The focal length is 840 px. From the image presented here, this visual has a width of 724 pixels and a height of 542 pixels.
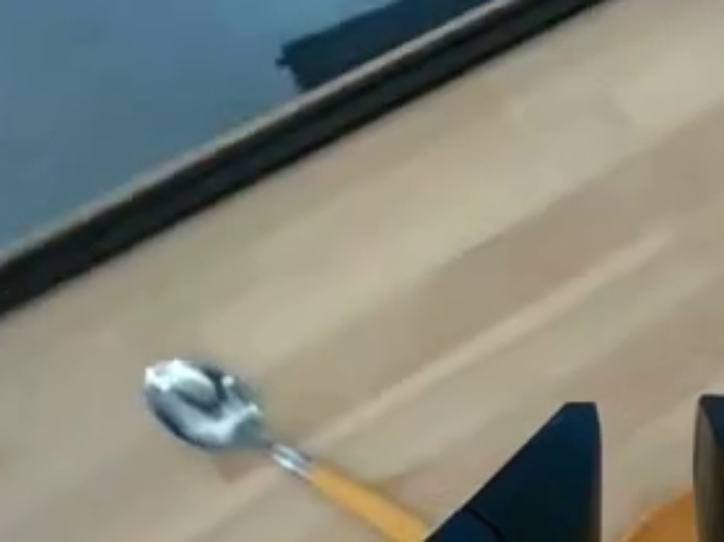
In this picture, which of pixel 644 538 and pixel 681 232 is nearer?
pixel 644 538

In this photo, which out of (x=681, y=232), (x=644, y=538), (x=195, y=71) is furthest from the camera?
(x=195, y=71)

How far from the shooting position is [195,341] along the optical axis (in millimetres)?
500

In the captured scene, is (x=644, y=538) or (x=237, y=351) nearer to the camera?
(x=644, y=538)

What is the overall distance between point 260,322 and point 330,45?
53.4 centimetres

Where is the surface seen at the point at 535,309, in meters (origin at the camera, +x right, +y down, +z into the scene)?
(0.102, 0.023, 0.484)

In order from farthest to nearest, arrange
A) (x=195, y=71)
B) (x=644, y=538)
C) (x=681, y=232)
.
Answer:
(x=195, y=71), (x=681, y=232), (x=644, y=538)

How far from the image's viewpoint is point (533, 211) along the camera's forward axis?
19.81 inches

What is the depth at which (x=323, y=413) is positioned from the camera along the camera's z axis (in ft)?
1.572

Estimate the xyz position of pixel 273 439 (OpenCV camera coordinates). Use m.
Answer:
(-0.045, 0.092, 0.477)

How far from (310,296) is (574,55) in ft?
0.750

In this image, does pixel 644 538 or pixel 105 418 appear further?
pixel 105 418

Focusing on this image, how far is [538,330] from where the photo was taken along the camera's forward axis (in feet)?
1.574

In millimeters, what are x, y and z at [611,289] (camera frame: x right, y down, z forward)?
(147, 11, 483)

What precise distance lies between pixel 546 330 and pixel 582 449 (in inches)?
15.85

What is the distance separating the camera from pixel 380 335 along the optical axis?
0.489 metres

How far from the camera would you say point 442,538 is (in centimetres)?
6.9

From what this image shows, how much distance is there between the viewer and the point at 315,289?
50.2 cm

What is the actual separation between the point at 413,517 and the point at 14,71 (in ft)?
4.442

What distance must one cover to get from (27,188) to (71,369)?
1.085 meters

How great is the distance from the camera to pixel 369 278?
1.640 ft

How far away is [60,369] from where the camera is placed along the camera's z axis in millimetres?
503

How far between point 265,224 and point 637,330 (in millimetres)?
226
